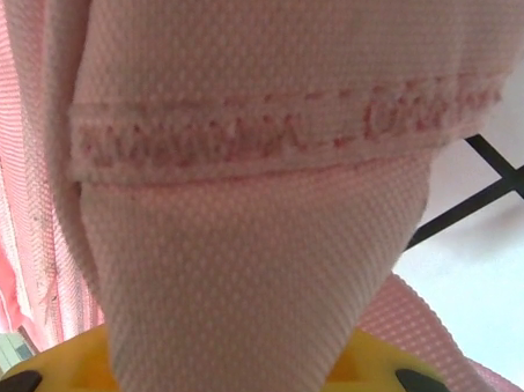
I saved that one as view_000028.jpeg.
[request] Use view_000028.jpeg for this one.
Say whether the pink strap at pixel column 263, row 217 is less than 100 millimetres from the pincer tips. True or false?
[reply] true
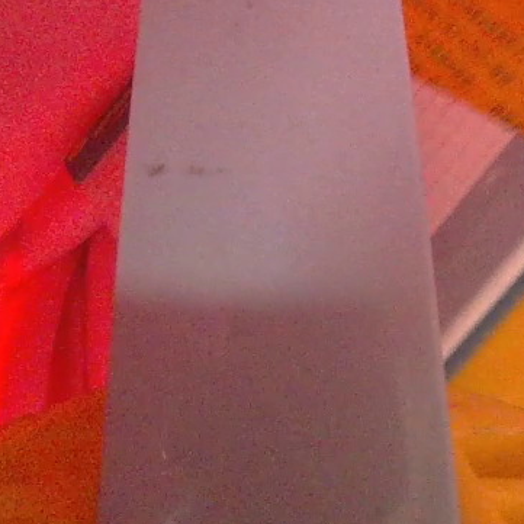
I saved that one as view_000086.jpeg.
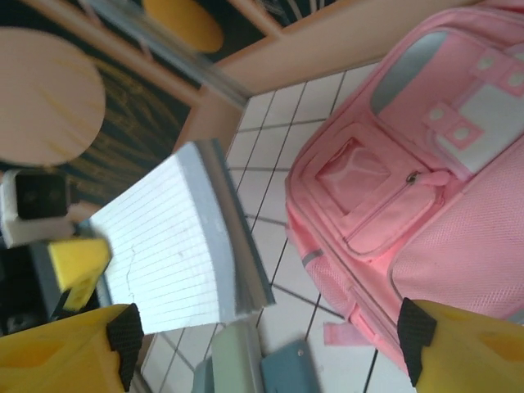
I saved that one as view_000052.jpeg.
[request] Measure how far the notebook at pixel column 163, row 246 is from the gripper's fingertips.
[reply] ~111 millimetres
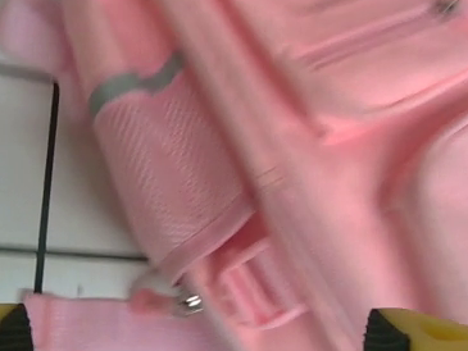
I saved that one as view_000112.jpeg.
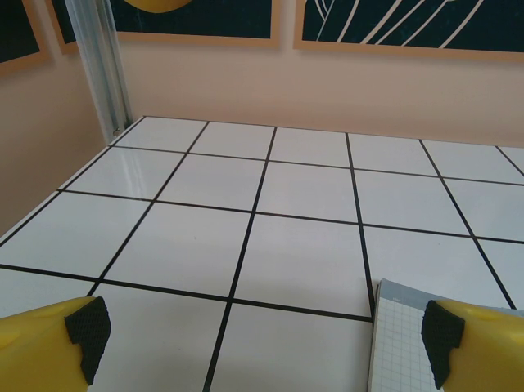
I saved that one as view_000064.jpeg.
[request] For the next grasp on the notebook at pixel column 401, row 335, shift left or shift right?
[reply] right
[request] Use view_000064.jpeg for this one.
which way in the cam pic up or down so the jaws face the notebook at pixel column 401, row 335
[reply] down
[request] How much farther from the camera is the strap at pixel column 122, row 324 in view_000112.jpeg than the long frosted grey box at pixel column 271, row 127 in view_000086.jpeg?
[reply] 183 millimetres
